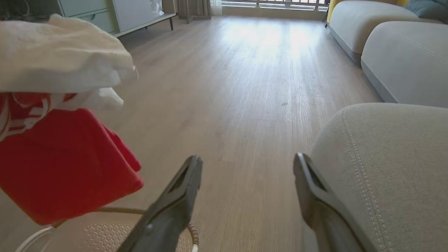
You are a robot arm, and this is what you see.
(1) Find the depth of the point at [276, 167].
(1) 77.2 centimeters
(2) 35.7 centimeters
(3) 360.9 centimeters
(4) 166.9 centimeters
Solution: 1
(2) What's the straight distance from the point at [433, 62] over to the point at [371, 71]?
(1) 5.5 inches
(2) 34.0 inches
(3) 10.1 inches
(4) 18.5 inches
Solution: 4
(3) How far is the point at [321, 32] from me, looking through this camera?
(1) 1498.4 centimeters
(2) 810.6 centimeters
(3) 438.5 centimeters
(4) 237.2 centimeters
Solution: 4
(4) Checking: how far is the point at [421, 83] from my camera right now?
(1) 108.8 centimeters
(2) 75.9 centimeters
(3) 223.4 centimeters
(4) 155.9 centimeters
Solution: 2
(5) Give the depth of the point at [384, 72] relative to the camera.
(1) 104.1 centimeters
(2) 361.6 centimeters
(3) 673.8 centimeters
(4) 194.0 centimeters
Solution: 1
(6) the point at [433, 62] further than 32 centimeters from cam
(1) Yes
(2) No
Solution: 1
